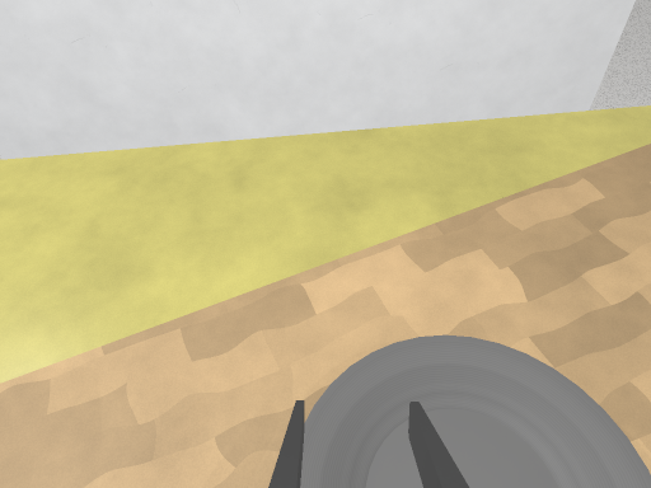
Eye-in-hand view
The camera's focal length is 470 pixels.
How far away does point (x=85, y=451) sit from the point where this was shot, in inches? 9.0in
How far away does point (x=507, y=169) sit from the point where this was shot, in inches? 13.8in
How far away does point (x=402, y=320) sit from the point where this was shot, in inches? 10.5in
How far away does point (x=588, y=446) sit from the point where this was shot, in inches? 8.1in
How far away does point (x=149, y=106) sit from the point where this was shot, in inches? 24.1in
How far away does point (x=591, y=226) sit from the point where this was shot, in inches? 12.1in
